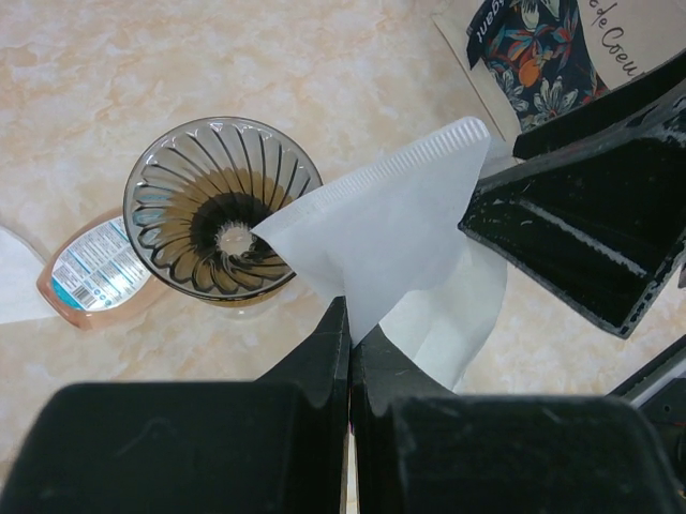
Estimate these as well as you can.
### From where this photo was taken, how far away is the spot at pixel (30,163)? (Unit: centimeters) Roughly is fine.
41 centimeters.

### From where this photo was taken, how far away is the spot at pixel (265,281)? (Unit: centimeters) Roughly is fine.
25 centimeters.

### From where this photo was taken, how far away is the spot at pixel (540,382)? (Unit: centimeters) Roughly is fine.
46 centimeters.

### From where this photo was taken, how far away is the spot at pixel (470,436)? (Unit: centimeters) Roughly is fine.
3 centimeters.

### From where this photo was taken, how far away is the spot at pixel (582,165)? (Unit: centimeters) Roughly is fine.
13 centimeters.

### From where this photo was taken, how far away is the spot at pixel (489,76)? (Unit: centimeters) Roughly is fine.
53 centimeters.

